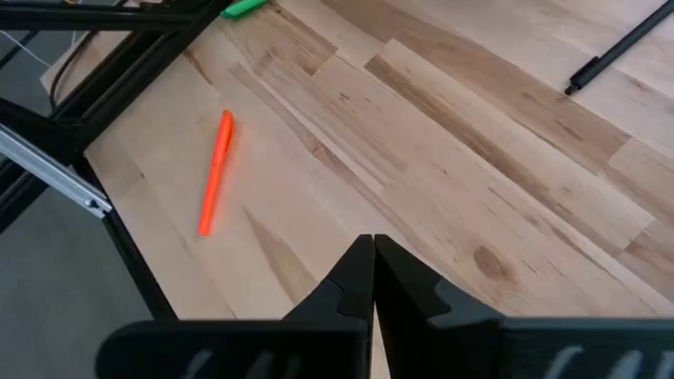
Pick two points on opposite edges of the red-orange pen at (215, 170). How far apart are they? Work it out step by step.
Real size ≈ 13.9 cm
Edge pixels: (202, 235), (229, 110)
Apparent size = √((229 - 202)² + (235 - 110)²) = 128 px
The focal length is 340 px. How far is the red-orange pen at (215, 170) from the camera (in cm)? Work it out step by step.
Depth = focal length × real size / apparent size = 340 × 13.9 / 128 = 36.9 cm
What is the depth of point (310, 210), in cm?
33.5
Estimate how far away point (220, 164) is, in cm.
37.1
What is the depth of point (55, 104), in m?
0.49
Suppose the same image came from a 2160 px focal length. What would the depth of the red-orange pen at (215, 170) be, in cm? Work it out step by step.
Depth = focal length × real size / apparent size = 2160 × 13.9 / 128 = 234.6 cm
